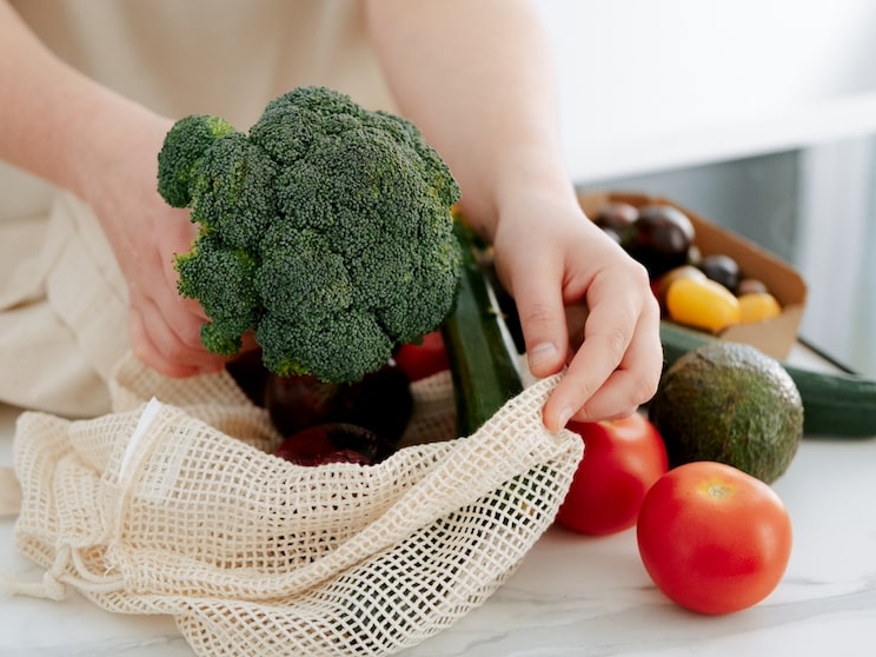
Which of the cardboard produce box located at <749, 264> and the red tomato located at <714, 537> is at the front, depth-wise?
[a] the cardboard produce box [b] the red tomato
[b]

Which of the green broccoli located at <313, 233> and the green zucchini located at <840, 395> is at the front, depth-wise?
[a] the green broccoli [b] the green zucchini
[a]

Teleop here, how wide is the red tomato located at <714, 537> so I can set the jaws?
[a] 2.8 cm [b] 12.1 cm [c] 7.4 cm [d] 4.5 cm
[c]

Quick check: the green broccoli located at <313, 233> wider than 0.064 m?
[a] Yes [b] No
[a]

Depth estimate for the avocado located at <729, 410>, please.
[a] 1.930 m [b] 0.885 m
[b]

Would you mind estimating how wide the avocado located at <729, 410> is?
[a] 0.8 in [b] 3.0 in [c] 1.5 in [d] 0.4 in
[b]

